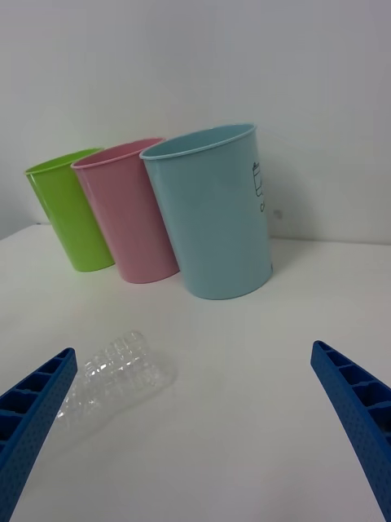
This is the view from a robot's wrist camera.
The real-world length of the blue bin at 211,200 comes to approximately 27 centimetres.
From the image, the width of the blue bin at 211,200 is estimated at 14 centimetres.
The distance between the camera and the blue bin at 211,200 comes out to 41 centimetres.
